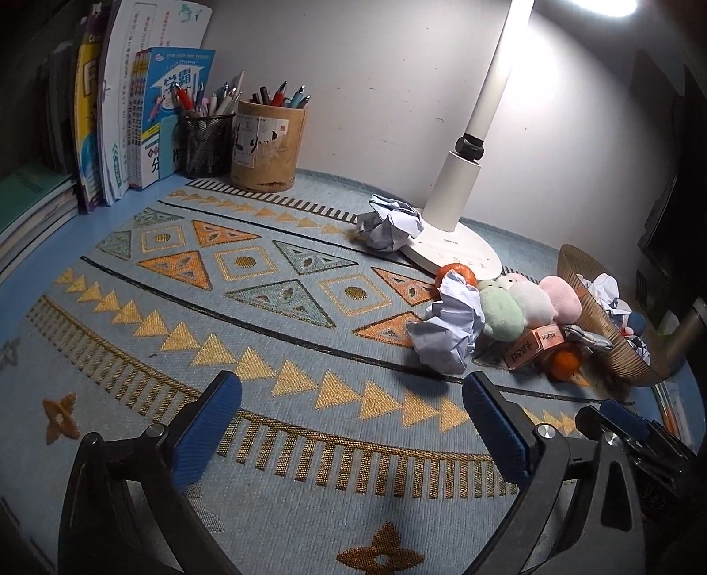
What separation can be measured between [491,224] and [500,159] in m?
0.113

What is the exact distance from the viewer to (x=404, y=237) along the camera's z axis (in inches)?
10.30

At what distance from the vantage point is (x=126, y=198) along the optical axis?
262mm

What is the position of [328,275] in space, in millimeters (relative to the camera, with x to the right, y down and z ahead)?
(-20, -18, 239)

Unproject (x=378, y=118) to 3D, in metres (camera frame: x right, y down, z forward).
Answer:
(0.040, -0.254, 0.330)

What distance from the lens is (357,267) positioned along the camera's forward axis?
0.848 feet

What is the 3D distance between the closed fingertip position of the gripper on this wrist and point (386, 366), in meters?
0.058

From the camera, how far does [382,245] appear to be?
0.885 feet

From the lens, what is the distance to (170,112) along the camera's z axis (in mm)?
261

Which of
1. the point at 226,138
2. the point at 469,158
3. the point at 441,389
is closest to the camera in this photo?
the point at 441,389

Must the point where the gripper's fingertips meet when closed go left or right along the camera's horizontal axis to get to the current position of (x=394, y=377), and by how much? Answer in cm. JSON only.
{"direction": "right", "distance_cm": 3.0}

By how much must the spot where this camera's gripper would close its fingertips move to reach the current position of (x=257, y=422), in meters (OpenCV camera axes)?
(-0.050, 0.034, 0.001)

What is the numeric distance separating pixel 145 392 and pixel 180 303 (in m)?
0.076

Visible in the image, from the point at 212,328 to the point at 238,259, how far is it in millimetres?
80

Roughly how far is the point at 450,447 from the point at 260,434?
0.375ft

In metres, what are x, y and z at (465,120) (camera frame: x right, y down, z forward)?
(0.165, -0.252, 0.307)

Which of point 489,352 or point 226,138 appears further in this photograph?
point 226,138

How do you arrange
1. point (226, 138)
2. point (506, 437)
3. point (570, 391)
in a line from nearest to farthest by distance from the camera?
point (506, 437) < point (570, 391) < point (226, 138)

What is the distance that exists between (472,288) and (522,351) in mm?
76

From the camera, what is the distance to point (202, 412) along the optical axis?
74 millimetres

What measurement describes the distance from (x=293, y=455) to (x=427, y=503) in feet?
0.260

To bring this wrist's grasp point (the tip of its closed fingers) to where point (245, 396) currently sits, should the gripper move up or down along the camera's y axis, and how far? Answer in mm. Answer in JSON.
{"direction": "down", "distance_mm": 23}

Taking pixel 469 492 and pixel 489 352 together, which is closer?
pixel 469 492

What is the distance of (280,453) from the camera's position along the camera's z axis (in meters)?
0.121

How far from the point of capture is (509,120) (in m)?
0.288

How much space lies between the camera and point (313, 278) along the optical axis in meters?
0.231

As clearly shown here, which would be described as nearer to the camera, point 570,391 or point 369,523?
point 369,523
